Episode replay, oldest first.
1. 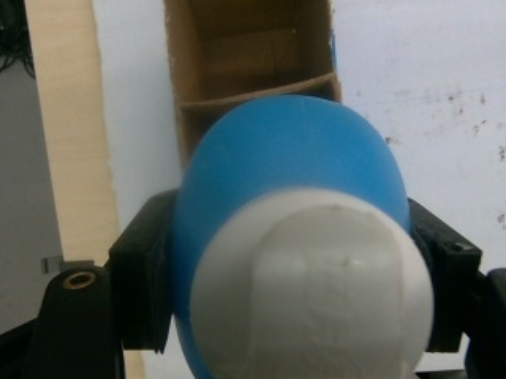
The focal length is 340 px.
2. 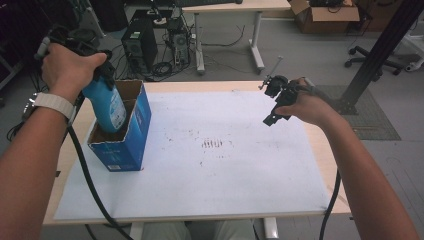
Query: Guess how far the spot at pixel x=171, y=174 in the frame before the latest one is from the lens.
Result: about 38.1 cm
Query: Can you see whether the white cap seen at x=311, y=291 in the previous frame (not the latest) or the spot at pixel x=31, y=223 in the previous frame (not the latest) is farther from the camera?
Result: the spot at pixel x=31, y=223 in the previous frame (not the latest)
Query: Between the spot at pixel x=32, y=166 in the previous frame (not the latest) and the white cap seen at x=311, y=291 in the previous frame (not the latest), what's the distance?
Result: about 129.3 cm
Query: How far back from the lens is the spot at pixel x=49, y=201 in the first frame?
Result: about 111.4 cm
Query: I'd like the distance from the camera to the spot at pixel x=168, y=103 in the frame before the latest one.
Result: about 37.7 cm
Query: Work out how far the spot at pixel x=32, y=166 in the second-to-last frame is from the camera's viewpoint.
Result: about 111.2 cm
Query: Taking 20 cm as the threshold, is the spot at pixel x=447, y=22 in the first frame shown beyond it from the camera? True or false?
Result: true
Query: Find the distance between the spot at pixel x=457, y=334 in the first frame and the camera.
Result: about 8.0 cm
